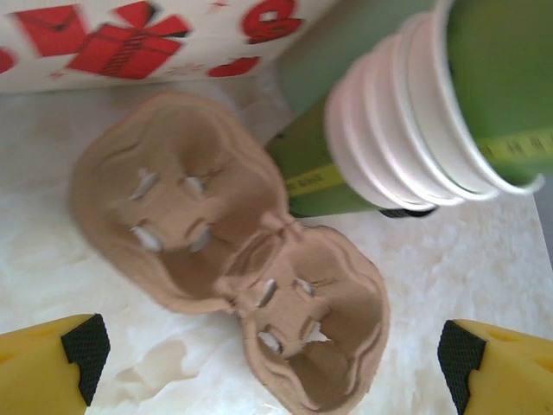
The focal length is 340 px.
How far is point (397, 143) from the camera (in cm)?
13.7
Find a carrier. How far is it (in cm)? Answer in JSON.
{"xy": [190, 216], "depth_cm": 22.0}
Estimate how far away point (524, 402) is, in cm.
6.5
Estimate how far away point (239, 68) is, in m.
0.24
